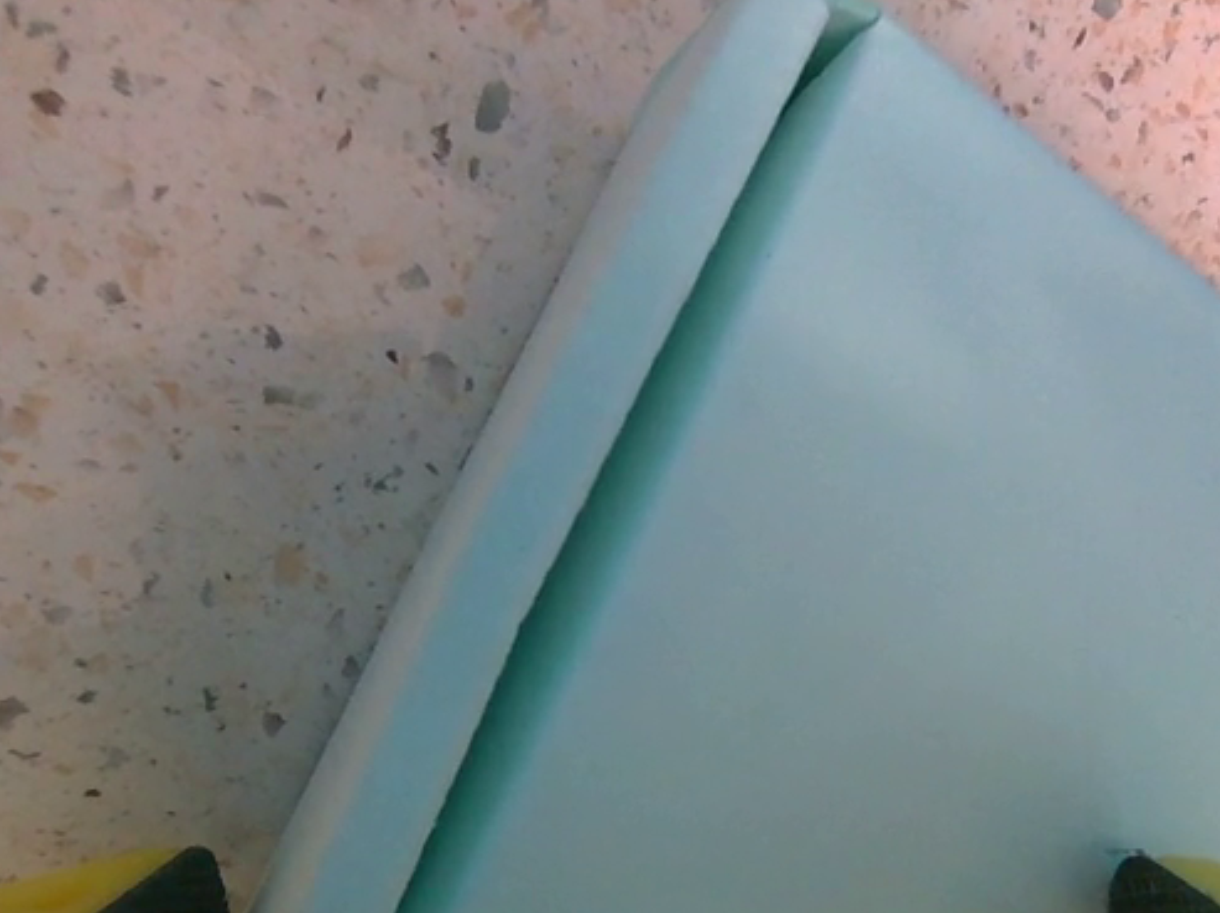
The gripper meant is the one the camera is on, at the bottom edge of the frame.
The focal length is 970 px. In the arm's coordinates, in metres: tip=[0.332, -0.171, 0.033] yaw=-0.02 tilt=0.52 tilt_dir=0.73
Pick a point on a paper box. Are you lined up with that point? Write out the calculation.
Paper box: pixel (899, 602)
Spot straight below the gripper: (663, 904)
Offset right in the picture ≈ 0.018 m
Offset up in the picture ≈ 0.030 m
Picture right, in the arm's axes = (cos(yaw), sin(yaw)) = (cos(-0.02), sin(-0.02)) = (1.000, -0.020)
Picture up, in the arm's axes = (-sin(yaw), cos(yaw)) = (0.020, 1.000)
Move = offset right · picture right + offset up · picture up = 0.018 · (1.000, -0.020) + 0.030 · (0.020, 1.000) = (0.019, 0.030) m
New position = tip + move = (0.332, -0.171) + (0.019, 0.030) = (0.351, -0.141) m
Distance to move = √(0.019² + 0.030²) = 0.036 m
Lined up (within 0.02 m)? 0.036 ≥ 0.02, so no
